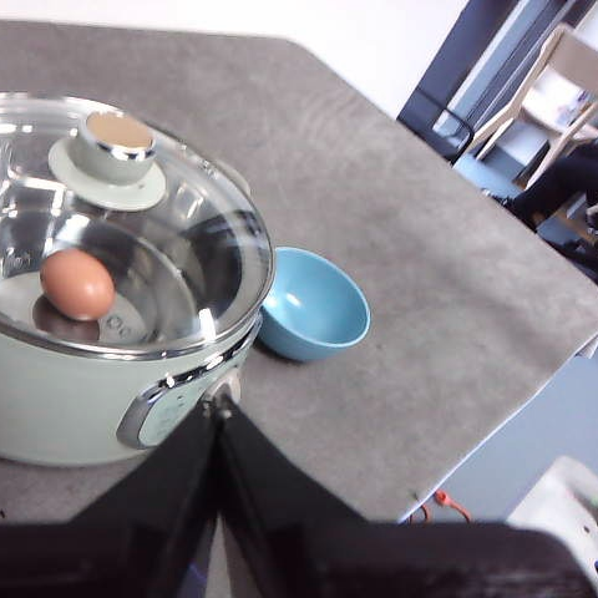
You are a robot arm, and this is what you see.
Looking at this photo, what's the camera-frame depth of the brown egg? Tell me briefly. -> Maybe 15 inches.
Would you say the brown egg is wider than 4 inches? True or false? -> false
